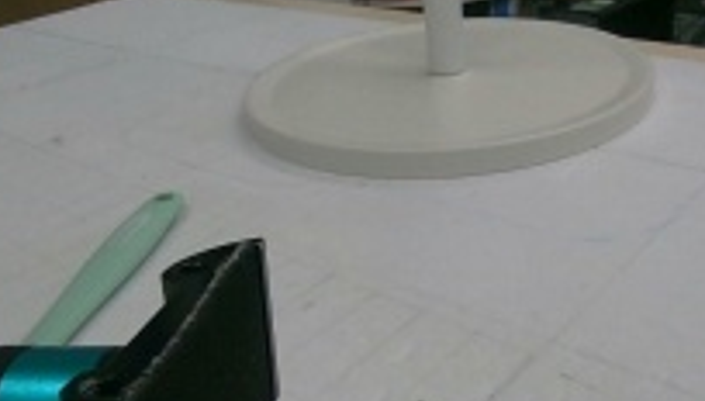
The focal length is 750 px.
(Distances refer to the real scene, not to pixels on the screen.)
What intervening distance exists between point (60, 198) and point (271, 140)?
9.1 centimetres

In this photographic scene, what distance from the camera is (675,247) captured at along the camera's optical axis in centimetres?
23.5

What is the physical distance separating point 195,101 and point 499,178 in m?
0.203

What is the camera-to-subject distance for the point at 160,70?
0.501 m

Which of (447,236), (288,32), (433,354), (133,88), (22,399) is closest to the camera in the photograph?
(22,399)

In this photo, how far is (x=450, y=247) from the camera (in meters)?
0.255

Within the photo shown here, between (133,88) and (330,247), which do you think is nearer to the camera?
(330,247)

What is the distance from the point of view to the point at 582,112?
32.1cm

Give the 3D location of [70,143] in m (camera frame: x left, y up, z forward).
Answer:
(0.137, 0.027, 0.397)

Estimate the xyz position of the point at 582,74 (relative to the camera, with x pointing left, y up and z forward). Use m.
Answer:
(-0.114, 0.062, 0.365)

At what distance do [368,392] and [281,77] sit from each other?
0.825 ft

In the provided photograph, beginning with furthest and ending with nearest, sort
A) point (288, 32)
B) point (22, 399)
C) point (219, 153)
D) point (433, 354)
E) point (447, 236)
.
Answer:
point (288, 32) > point (219, 153) > point (447, 236) > point (433, 354) > point (22, 399)

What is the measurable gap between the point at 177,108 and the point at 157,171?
0.278 ft

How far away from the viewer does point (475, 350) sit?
0.667 feet

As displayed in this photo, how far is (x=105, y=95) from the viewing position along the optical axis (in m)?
0.463

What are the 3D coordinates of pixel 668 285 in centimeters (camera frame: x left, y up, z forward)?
(-9.6, -2.6, 21.7)

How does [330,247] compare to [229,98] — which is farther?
[229,98]

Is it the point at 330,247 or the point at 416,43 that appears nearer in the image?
the point at 330,247

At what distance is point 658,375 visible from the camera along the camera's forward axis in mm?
183

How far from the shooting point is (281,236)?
0.914ft

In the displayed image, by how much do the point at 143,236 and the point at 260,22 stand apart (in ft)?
1.119

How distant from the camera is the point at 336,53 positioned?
445mm

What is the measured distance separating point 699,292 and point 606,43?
0.753 ft
